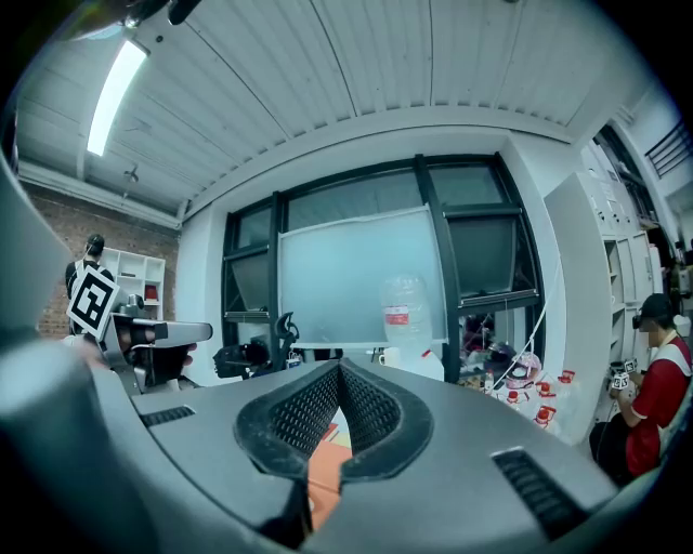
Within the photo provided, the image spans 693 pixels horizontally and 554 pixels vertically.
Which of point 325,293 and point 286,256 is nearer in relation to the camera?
point 325,293

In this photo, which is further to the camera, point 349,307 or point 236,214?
point 236,214

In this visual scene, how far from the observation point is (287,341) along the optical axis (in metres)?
0.98

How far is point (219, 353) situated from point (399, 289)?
6.591 ft

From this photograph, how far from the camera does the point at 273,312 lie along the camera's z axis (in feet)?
5.32

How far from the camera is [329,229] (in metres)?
1.63

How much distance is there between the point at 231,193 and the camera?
5.624ft

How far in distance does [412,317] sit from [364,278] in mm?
746

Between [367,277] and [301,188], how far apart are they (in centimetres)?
131.9

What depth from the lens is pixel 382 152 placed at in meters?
1.33

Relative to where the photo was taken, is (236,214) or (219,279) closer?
(219,279)

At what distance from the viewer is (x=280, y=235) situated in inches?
70.16

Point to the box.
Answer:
(324, 464)

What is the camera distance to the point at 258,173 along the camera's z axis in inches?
60.72

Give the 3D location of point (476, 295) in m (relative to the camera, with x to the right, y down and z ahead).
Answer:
(1.264, 0.151, 1.285)

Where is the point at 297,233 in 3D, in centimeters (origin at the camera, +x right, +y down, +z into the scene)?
(-50.2, -51.8, 174.1)

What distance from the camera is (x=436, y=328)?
1254 millimetres

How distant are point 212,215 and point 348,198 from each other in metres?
1.85
